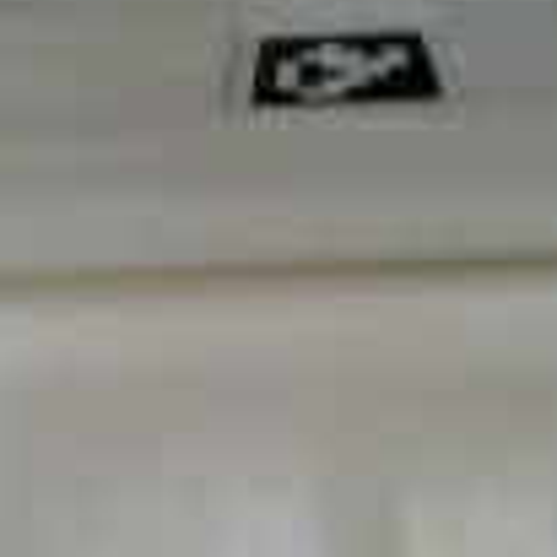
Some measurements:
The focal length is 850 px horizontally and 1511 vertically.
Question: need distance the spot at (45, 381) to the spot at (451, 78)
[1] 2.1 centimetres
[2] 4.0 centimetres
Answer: 2

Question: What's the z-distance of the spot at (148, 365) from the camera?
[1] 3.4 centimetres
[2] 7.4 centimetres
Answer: 2

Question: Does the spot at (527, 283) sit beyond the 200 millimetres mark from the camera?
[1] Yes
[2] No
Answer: 2

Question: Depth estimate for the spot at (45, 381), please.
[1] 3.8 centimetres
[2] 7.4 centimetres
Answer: 2

